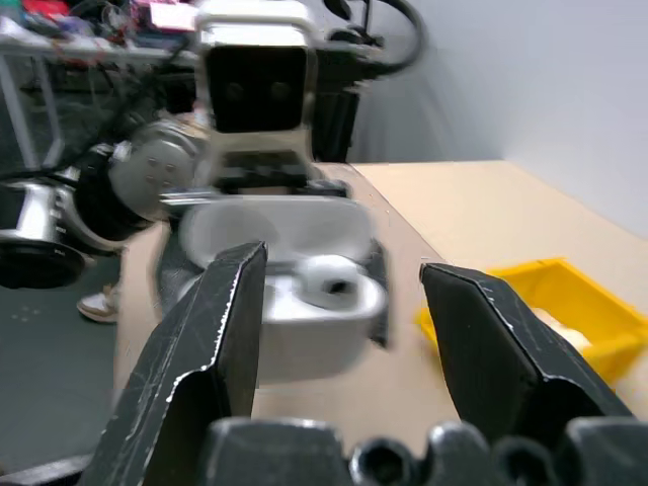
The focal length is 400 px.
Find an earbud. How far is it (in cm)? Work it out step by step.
Location: (327, 277)
Edges: (297, 282), (358, 282)
Span in the image = 358 − 297 = 61 px
True span ≈ 1.7 cm
Depth = focal length × true span / span in the image = 400 × 1.7 / 61 = 11.1 cm
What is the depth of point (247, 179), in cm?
15.1
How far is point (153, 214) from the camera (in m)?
0.271
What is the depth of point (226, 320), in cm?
6.3
